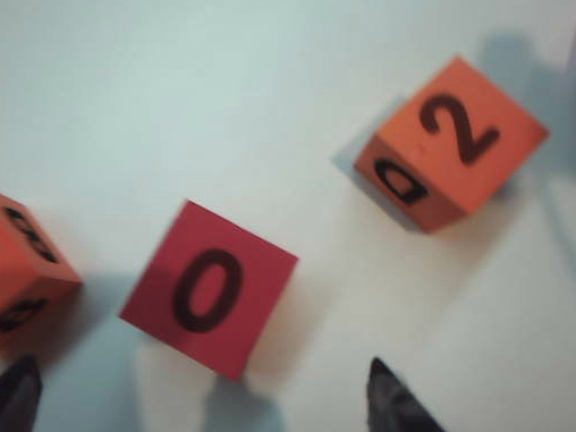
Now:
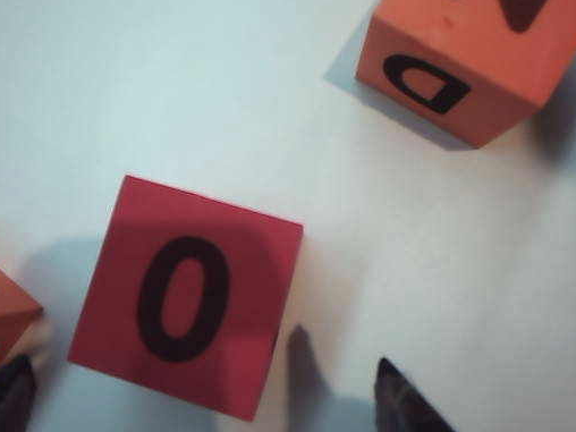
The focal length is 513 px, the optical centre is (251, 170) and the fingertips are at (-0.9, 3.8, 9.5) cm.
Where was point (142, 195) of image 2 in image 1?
[194, 215]
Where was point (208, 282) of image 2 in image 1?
[226, 283]
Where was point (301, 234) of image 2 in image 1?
[297, 264]
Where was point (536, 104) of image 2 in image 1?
[468, 213]
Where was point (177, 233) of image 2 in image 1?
[213, 245]
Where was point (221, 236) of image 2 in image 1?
[243, 254]
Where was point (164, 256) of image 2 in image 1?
[200, 259]
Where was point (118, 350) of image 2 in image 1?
[155, 316]
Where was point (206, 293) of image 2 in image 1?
[224, 290]
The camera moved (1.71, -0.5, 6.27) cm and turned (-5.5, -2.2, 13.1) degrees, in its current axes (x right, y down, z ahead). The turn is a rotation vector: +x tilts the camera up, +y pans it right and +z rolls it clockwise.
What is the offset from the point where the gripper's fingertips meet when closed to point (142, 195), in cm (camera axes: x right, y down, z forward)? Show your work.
In image 1: (194, 215)
Lens distortion: small
Corrected for the turn = (194, 215) rotated by (5.5, 2.2, -13.1) degrees = (220, 175)
Parallax in x = 220 - 142 = 78 px
Pixels from centre = 220 - 251 = -31 px
Depth = (focal length * move right - pixels from centre * move ahead) / parallax = (513 * 1.71 - (-31) * 6.27) / 78 = (877.23 - (-194.37)) / 78 = 1071.6 / 78 = 13.7 cm
Right of the camera = (x - centre x) * depth / focal length = (142 - 251) * 13.7 / 513 = -2.9 cm
Down from the camera = (y - centre y) * depth / focal length = (195 - 170) * 13.7 / 513 = 0.7 cm
Offset = (right, down, depth) - fingertips = (-2.9, 0.7, 13.7) - (-0.9, 3.8, 9.5) = (-2.0, -3.1, 4.2) cm
Between the fingers? no
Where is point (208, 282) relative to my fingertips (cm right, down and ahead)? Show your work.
In image 1: (226, 283)
Lens distortion: small
Corrected for the turn = (226, 283) rotated by (5.5, 2.2, -13.1) degrees = (266, 233)
Parallax in x = 266 - 208 = 58 px
Pixels from centre = 266 - 251 = 15 px
Depth = (focal length * move right - pixels from centre * move ahead) / parallax = (513 * 1.71 - 15 * 6.27) / 58 = (877.23 - 94.05) / 58 = 783.18 / 58 = 13.5 cm
Right of the camera = (x - centre x) * depth / focal length = (208 - 251) * 13.5 / 513 = -1.1 cm
Down from the camera = (y - centre y) * depth / focal length = (282 - 170) * 13.5 / 513 = 2.9 cm
Offset = (right, down, depth) - fingertips = (-1.1, 2.9, 13.5) - (-0.9, 3.8, 9.5) = (-0.2, -0.9, 4.0) cm
Between the fingers? no
